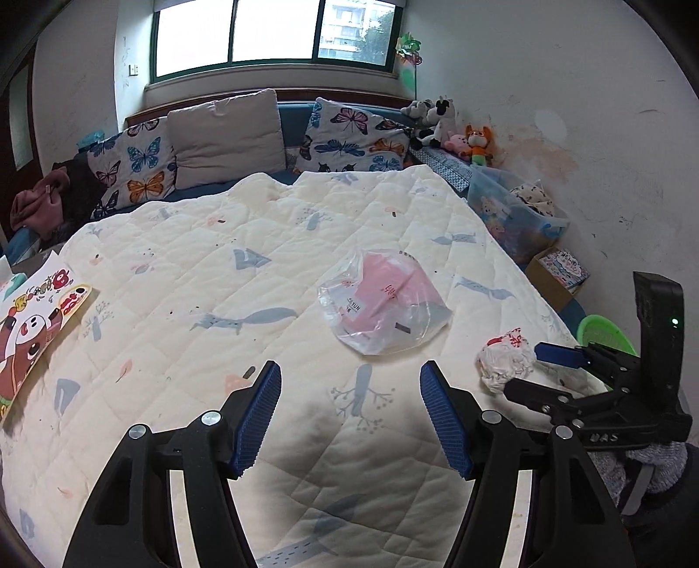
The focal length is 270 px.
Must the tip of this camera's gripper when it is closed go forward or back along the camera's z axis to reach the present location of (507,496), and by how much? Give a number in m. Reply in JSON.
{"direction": "back", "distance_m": 0.088}

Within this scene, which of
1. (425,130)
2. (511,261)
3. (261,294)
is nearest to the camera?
(261,294)

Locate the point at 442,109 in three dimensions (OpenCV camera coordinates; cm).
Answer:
(54.3, -108.1, 120.2)

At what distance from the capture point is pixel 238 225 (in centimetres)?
34.2

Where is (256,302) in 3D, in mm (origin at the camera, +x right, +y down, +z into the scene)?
(-91, 5, 256)

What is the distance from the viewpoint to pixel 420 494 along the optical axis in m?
0.151

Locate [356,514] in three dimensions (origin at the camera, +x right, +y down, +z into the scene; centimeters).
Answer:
(0.6, 14.7, 13.9)

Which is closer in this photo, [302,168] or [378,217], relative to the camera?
[378,217]

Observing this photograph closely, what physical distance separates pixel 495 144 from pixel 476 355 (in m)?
1.373

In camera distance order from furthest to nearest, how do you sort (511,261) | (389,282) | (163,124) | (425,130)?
(425,130)
(163,124)
(511,261)
(389,282)

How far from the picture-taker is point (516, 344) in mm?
194

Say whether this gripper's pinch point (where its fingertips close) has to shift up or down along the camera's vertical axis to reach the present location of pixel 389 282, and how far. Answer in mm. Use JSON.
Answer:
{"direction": "up", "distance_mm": 47}

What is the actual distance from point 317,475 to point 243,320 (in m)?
0.153

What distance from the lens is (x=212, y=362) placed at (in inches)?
8.07

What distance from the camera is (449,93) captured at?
4.082 feet

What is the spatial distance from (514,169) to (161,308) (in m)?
1.442

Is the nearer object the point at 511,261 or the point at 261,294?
the point at 261,294

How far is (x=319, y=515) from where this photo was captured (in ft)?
0.445

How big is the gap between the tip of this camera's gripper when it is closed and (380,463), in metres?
0.096

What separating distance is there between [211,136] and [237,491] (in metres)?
1.431

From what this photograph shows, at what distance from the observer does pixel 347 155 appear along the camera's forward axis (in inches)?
49.97

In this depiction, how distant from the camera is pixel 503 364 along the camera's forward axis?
193mm

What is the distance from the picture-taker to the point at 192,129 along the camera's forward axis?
98.8cm

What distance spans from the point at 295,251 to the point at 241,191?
187 millimetres

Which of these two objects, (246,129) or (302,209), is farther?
(246,129)

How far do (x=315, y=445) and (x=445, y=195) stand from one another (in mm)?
472

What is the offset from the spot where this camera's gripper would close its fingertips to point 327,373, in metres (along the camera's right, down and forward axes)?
(-0.017, 0.027, 0.083)
